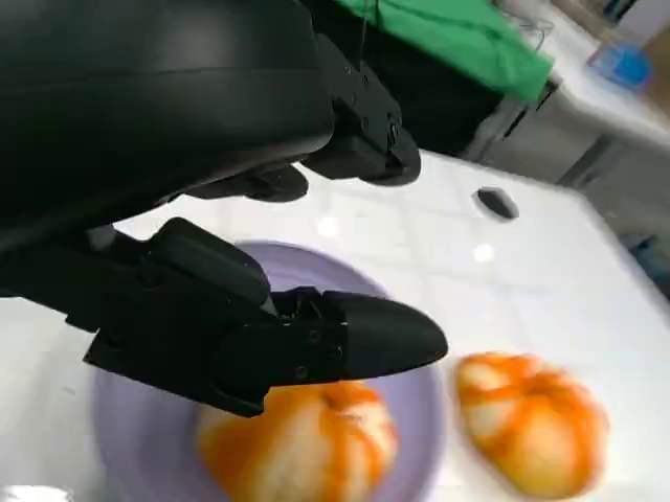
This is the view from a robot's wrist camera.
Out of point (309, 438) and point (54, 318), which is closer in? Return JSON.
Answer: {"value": "point (309, 438)"}
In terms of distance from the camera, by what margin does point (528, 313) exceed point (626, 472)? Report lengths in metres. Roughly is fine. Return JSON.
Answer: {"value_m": 0.08}
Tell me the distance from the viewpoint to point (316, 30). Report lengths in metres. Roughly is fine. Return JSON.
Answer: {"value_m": 0.61}
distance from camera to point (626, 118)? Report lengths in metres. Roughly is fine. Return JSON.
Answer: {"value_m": 0.79}
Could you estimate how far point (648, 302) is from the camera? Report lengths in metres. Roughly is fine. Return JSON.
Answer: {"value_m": 0.48}
